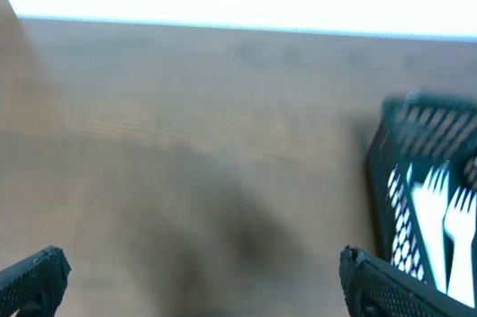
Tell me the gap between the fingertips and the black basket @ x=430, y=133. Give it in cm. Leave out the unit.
35.6
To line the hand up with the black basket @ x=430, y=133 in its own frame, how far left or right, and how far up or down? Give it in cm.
26.1 right; 4.4 down
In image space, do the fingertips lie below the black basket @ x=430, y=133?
yes
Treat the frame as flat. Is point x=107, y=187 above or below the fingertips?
above
